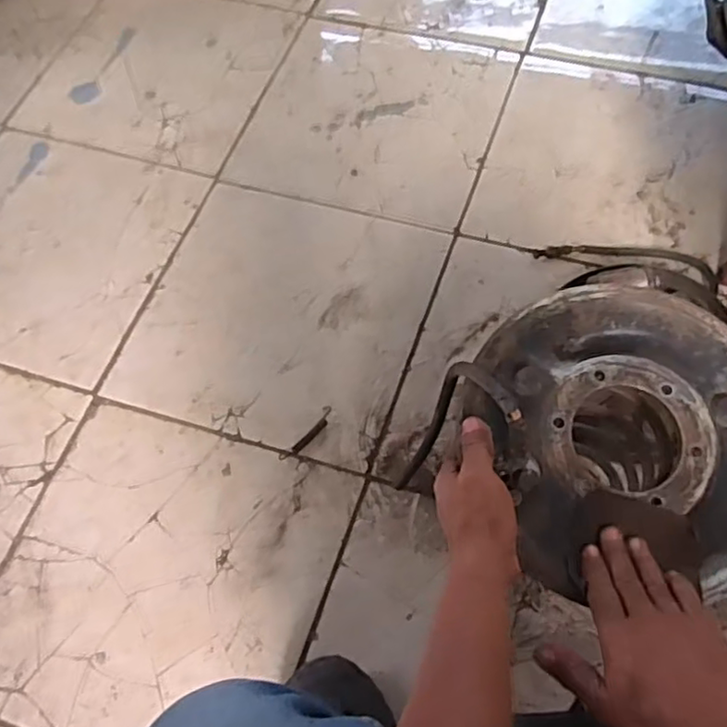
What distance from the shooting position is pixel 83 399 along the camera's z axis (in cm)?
96.8

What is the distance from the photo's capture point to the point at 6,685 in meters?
0.794

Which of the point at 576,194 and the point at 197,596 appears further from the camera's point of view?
the point at 576,194

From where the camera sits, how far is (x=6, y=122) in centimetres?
123.9

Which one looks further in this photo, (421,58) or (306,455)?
(421,58)

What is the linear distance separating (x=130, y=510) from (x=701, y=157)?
0.991m

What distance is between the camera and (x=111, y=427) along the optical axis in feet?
3.084

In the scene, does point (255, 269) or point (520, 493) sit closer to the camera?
point (520, 493)

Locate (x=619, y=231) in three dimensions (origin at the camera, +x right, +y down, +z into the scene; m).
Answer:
(0.384, -0.196, 0.993)

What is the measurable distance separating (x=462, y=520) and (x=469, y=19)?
42.33 inches

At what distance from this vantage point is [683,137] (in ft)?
3.513

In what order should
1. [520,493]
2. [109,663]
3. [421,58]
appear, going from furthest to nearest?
[421,58] → [109,663] → [520,493]

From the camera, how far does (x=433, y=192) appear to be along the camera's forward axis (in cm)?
106.9

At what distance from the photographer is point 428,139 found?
112.3 cm

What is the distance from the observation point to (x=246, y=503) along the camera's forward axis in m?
0.863

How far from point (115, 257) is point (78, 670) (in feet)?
1.979

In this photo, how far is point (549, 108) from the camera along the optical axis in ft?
3.718

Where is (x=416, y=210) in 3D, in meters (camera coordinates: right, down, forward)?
(0.084, -0.233, 1.051)

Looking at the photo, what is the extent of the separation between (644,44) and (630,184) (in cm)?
33.6

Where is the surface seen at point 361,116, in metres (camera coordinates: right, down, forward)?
(0.001, -0.405, 1.154)

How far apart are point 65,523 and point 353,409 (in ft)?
1.306

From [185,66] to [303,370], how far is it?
65.2cm

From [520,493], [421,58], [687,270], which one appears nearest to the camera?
[520,493]
